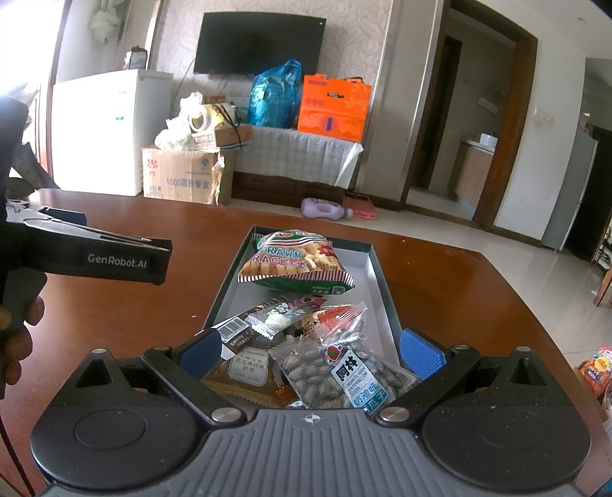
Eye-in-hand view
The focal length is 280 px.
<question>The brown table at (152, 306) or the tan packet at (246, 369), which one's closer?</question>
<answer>tan packet</answer>
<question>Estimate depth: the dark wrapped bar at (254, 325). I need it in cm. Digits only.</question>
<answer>22.1</answer>
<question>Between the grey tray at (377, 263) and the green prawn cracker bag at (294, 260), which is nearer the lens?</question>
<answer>green prawn cracker bag</answer>
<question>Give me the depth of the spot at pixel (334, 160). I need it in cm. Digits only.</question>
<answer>170.6</answer>
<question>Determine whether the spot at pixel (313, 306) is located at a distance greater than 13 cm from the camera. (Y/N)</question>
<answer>Y.</answer>
